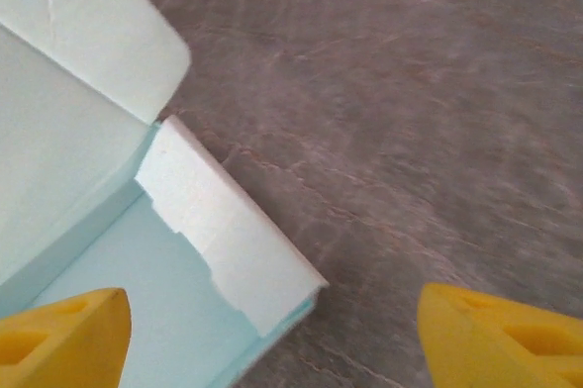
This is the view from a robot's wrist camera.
The paper box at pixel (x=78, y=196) lies roughly 12 cm from the fingertips.
